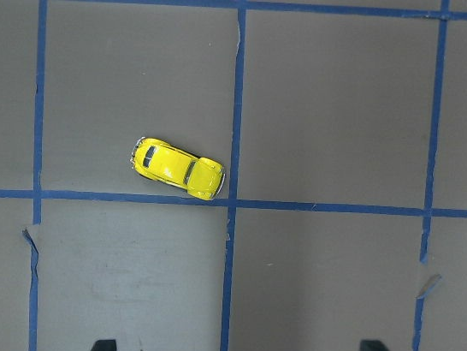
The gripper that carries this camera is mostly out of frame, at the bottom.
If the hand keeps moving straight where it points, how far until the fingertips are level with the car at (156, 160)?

~30.0 cm

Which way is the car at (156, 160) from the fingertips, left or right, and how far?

left by 6.7 cm

